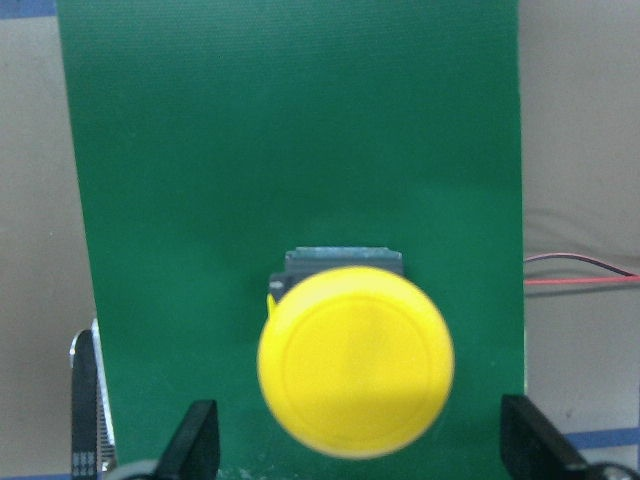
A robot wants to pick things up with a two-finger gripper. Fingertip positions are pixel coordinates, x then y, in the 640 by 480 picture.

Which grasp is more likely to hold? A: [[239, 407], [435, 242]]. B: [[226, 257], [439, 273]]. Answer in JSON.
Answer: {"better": "A", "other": "slips"}

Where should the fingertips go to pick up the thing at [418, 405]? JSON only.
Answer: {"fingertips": [[233, 373], [465, 308]]}

